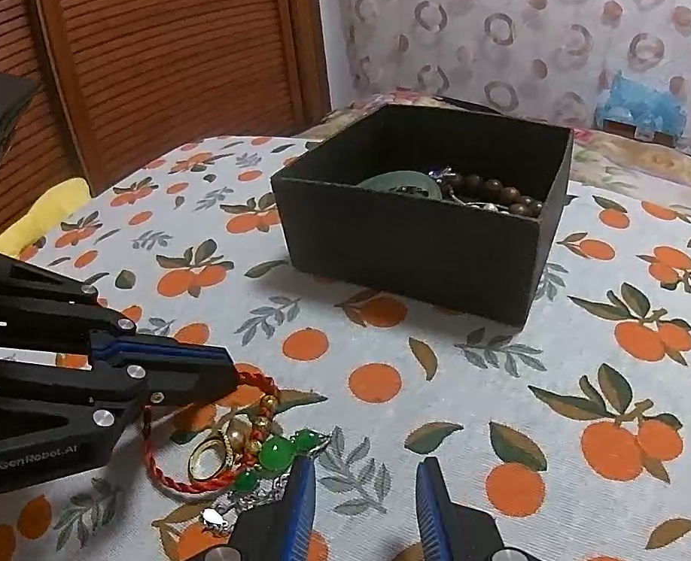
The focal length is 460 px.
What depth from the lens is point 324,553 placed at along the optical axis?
130 mm

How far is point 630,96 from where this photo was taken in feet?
5.115

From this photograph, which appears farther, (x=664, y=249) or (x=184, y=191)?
(x=184, y=191)

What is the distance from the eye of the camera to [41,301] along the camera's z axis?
0.154 metres

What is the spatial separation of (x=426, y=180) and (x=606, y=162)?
1.061 metres

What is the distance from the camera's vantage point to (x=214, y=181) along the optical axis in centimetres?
38.2

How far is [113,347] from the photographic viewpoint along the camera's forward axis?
6.28 inches

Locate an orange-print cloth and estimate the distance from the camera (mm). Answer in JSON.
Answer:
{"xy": [632, 416], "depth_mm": 153}

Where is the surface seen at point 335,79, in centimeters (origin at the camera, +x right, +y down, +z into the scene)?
(-6.0, -105.2, 225.3)

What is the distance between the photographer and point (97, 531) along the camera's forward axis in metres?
0.142

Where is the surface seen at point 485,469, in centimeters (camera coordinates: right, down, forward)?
(4.9, 6.5, 14.7)

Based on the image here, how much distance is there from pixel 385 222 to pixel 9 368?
0.158m

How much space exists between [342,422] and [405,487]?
3.8 centimetres

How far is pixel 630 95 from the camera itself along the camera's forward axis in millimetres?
1560

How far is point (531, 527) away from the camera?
0.415 ft

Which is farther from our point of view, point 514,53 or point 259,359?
point 514,53

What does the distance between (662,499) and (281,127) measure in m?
1.363

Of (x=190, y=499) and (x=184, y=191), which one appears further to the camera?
(x=184, y=191)
